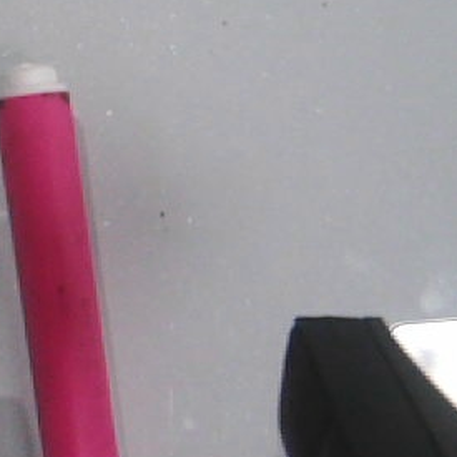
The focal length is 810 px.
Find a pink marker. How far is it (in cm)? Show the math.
Pixel: (34, 117)
Opposite edges: (29, 345), (101, 335)
Size in the image = sqrt((101 - 29)**2 + (345 - 335)**2) = 73 px
Real size ~ 1.5 cm
Depth = focal length * real size / size in the image = 810 * 1.5 / 73 = 16.6 cm
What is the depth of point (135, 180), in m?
0.17
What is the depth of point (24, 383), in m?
0.17
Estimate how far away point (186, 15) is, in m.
0.17
